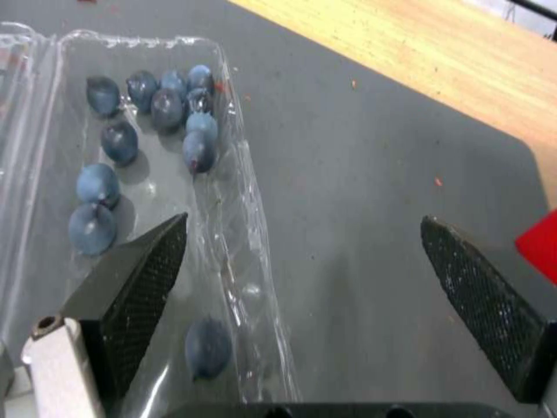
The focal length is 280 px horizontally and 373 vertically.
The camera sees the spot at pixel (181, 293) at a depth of 14.5 centimeters.
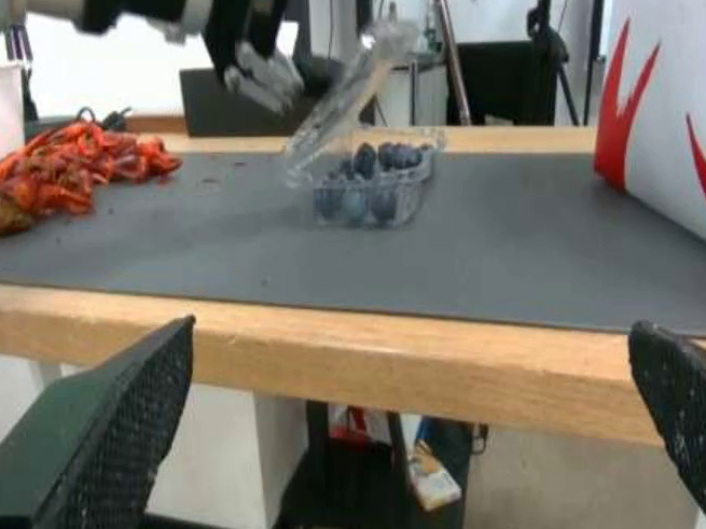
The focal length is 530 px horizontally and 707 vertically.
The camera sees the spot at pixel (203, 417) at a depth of 115.2 centimeters.
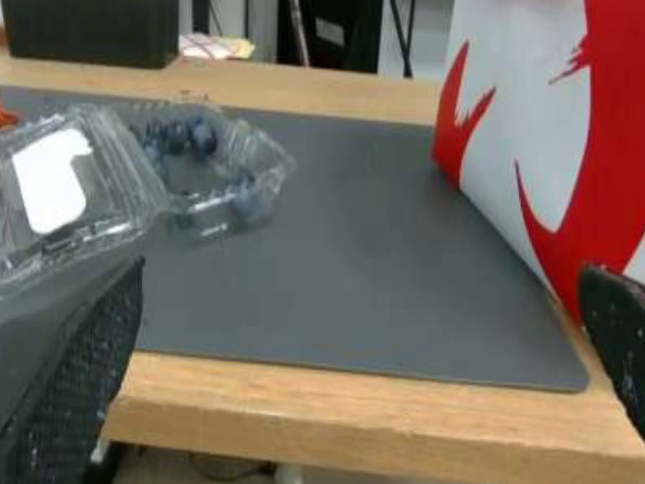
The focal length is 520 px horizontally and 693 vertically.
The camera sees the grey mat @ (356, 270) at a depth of 35.0 centimeters.
